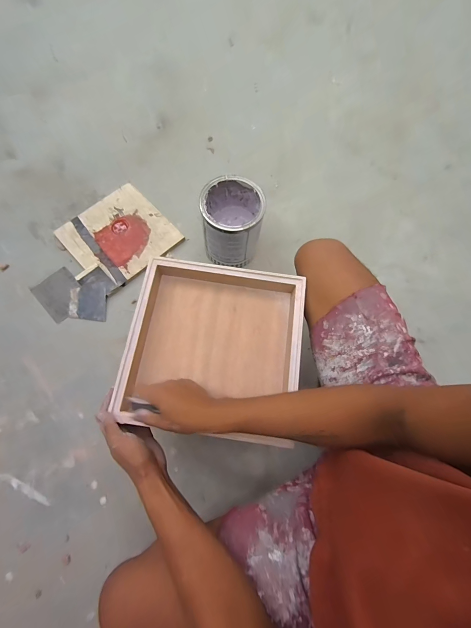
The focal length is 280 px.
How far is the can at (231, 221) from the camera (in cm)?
77.8
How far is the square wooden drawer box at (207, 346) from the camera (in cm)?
53.3
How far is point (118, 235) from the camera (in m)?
0.848
